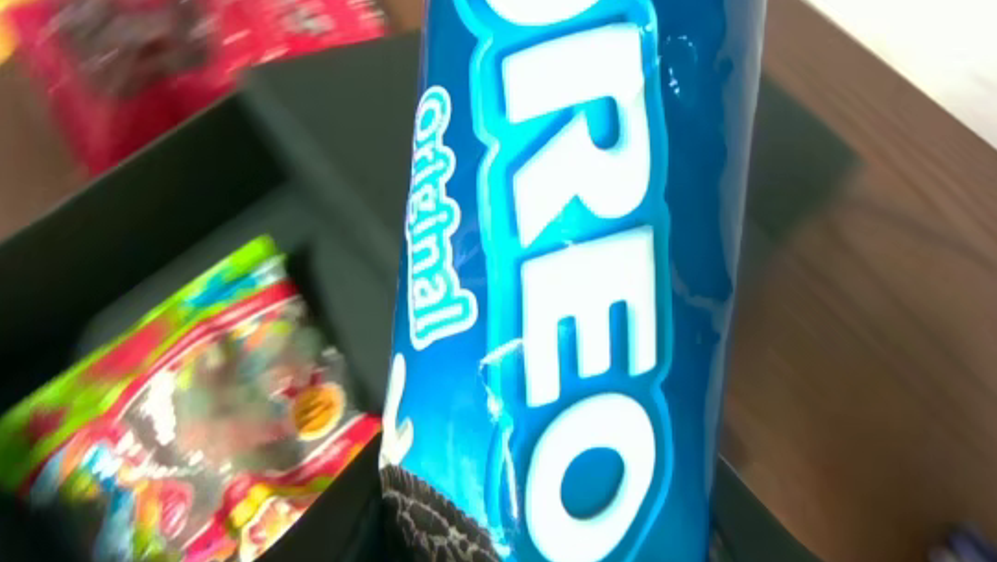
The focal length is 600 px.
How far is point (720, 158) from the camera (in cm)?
7.1
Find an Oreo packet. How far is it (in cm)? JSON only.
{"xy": [582, 122], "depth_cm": 6.8}
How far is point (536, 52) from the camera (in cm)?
7.1
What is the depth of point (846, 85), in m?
0.35
